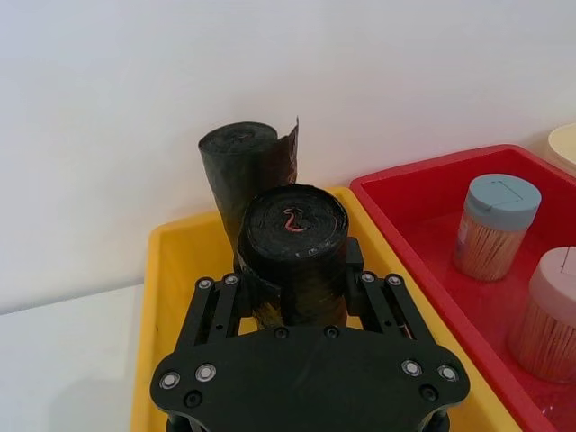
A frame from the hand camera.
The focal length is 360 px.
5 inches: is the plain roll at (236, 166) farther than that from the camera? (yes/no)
Yes.
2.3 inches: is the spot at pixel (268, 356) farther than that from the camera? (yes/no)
Yes.
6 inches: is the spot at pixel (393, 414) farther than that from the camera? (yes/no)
No.
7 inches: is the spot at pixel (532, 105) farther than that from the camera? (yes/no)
Yes.
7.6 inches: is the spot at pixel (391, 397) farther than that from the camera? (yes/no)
No.
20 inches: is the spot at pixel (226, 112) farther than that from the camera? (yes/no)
No.
